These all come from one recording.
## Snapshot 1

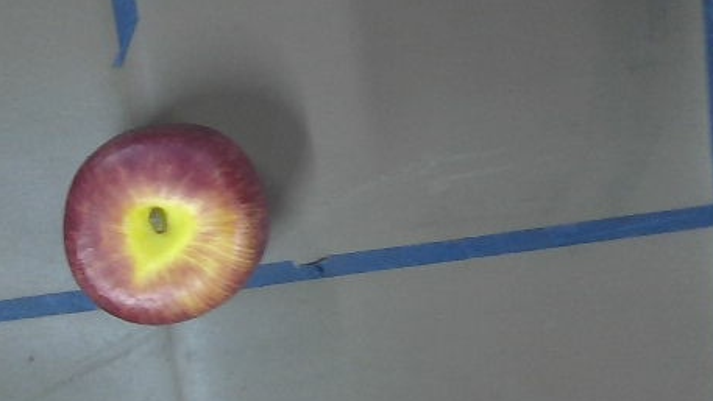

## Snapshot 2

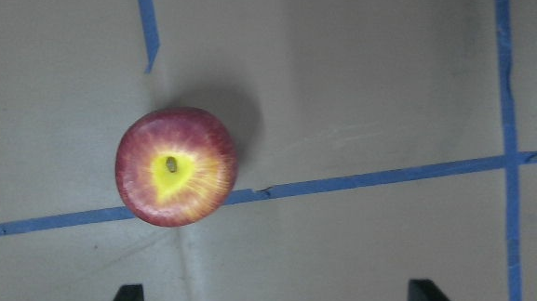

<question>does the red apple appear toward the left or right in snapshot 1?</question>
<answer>left</answer>
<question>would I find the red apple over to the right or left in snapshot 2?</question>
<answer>left</answer>
